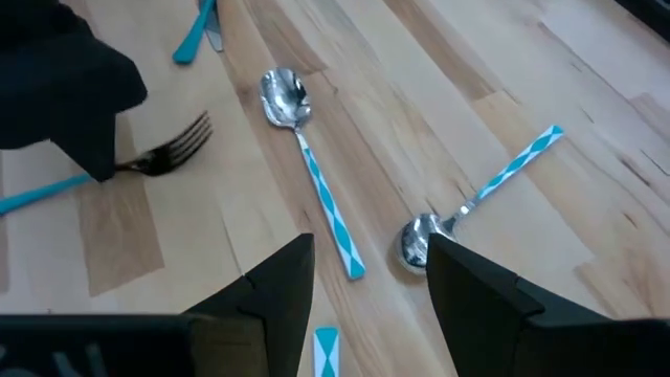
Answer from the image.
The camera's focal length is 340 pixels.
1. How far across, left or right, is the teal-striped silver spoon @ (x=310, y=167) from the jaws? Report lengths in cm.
Left by 3 centimetres
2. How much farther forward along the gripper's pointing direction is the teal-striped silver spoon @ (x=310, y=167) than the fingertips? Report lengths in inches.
Around 6 inches
